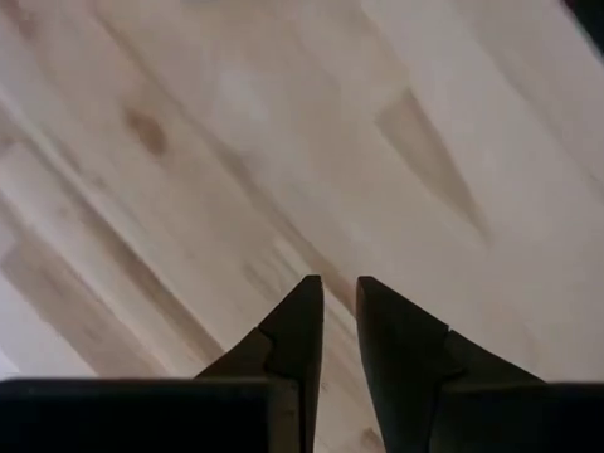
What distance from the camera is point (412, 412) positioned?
6.7cm

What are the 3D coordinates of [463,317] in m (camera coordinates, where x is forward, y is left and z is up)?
(0.285, -0.114, -0.065)

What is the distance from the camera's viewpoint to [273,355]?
0.212 ft

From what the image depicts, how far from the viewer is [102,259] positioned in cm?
29.0

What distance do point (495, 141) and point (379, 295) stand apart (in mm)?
220

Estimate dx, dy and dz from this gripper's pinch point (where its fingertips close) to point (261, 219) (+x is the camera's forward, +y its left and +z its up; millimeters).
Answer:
(173, 39, 25)

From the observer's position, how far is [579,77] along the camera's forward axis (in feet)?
0.85

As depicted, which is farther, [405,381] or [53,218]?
[53,218]

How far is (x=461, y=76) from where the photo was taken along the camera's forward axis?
0.26 metres

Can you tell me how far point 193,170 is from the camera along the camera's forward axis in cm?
27.9

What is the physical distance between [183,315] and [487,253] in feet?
0.72

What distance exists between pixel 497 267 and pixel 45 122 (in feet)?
1.07

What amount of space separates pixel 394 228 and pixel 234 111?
0.438ft

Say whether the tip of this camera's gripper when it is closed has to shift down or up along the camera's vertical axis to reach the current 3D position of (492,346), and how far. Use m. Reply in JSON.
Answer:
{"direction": "down", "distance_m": 0.066}

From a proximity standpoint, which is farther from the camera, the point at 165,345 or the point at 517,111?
the point at 165,345

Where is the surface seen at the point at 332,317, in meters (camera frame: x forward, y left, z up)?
(0.290, -0.022, -0.065)

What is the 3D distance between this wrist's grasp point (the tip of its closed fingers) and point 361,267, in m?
0.18

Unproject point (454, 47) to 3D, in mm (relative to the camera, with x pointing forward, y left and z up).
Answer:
(261, -98, 115)

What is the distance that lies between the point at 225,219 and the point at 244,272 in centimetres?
3.9

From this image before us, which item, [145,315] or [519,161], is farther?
[145,315]

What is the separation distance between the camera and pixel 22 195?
0.939ft

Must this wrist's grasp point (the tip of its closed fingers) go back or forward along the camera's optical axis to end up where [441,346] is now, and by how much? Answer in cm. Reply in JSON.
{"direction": "back", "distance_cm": 4.2}

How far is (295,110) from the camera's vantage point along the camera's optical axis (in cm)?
27.1

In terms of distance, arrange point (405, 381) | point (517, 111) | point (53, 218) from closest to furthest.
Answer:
point (405, 381) → point (517, 111) → point (53, 218)

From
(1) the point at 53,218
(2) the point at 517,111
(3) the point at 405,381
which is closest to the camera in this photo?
(3) the point at 405,381

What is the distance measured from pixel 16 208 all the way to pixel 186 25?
17.5 cm

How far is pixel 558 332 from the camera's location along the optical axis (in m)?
0.28
